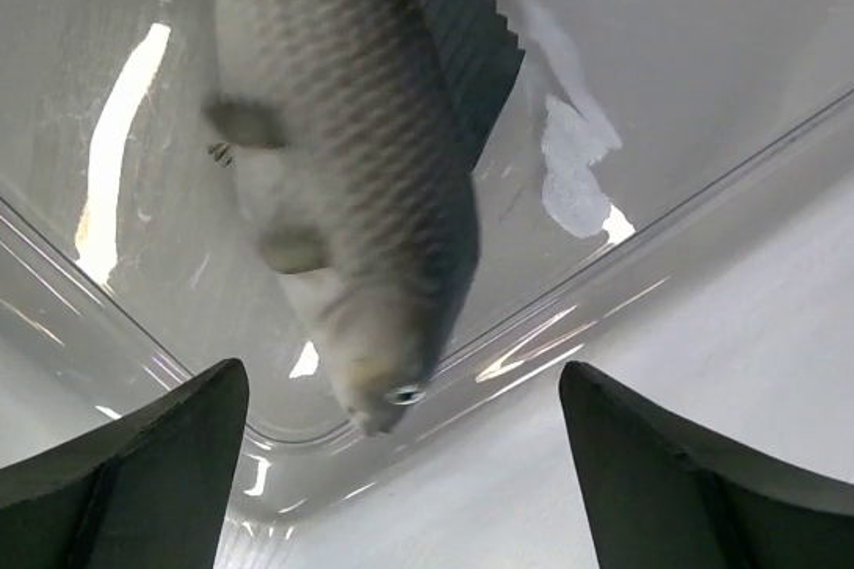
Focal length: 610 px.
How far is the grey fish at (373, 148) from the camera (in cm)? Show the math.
Physical span ≈ 5.0 cm
Edges: (250, 184), (456, 125)
Span in the image = √((456 - 250)² + (184 - 125)²) = 214 px
Depth = focal length · physical span / span in the image = 610 · 5.0 / 214 = 14.3 cm
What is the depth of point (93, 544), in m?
0.076
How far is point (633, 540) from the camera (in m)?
0.104
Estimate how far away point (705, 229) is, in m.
0.218
